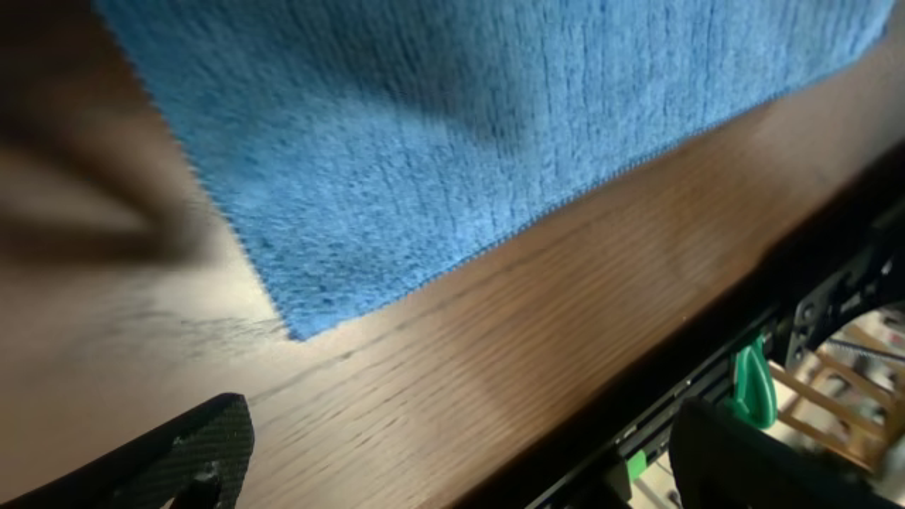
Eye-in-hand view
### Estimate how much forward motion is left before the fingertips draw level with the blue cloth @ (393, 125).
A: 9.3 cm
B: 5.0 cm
B: 5.0 cm

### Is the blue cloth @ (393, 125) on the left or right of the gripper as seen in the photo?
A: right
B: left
B: left

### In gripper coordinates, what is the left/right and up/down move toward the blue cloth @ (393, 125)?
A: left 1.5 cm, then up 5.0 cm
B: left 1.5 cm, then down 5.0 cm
A: left 1.5 cm, then up 5.0 cm

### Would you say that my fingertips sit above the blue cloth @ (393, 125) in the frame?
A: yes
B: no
B: no

